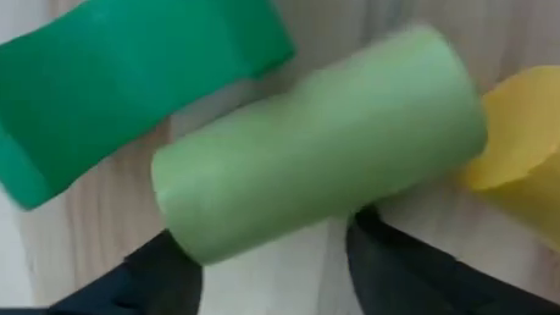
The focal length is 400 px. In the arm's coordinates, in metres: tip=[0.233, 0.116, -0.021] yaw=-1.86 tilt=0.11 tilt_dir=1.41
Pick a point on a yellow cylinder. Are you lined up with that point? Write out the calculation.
Yellow cylinder: at (547, 171)
Going straight down, the gripper lands at: (274, 231)
Offset right in the image ≈ 0.051 m
Offset up in the image ≈ 0.030 m
Image right, in the arm's axes = (cos(yaw), sin(yaw)) = (cos(-1.86), sin(-1.86)) = (-0.285, -0.958)
Image up, in the arm's axes = (-sin(yaw), cos(yaw)) = (0.958, -0.285)
Move = offset right × image right + offset up × image up = 0.051 × (-0.285, -0.958) + 0.030 × (0.958, -0.285) = (0.014, -0.057) m
New position = tip + move = (0.233, 0.116) + (0.014, -0.057) = (0.247, 0.059) m
Distance to move = √(0.014² + (-0.057)²) = 0.059 m
Lined up (within 0.02 m)? 0.059 ≥ 0.02, so no
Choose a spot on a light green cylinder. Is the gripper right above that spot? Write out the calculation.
Light green cylinder: at (376, 126)
Going straight down, the gripper lands at: (274, 231)
Offset right in the image ≈ 0.019 m
Offset up in the image ≈ 0.037 m
Image right, in the arm's axes = (cos(yaw), sin(yaw)) = (cos(-1.86), sin(-1.86)) = (-0.285, -0.958)
Image up, in the arm's axes = (-sin(yaw), cos(yaw)) = (0.958, -0.285)
Move = offset right × image right + offset up × image up = 0.019 × (-0.285, -0.958) + 0.037 × (0.958, -0.285) = (0.030, -0.029) m
New position = tip + move = (0.233, 0.116) + (0.030, -0.029) = (0.263, 0.087) m
Distance to move = √(0.030² + (-0.029)²) = 0.042 m
Lined up (within 0.02 m)? 0.042 ≥ 0.02, so no
